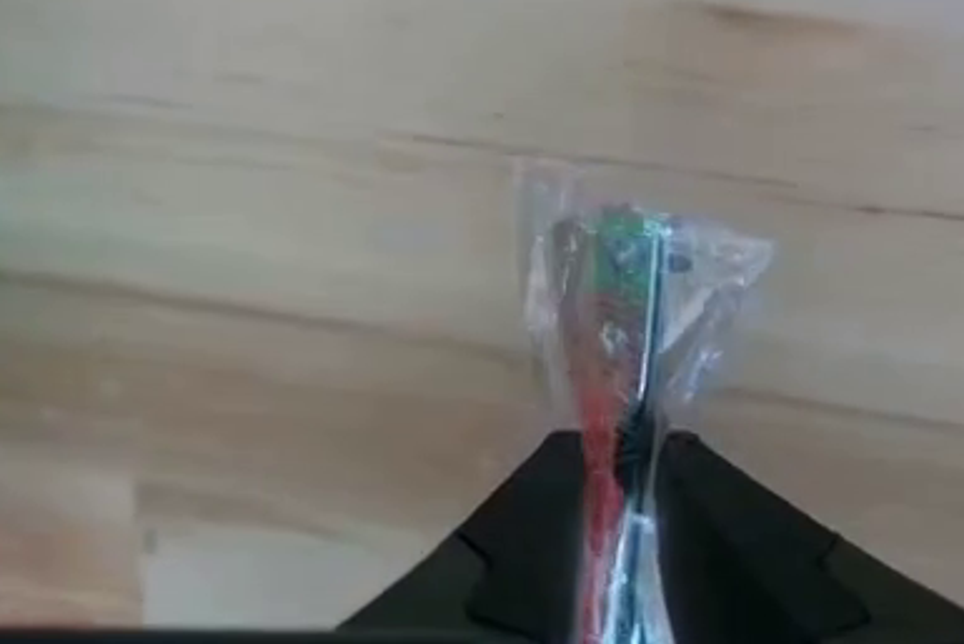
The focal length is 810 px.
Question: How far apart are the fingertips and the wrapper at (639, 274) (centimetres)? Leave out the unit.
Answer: 2.7

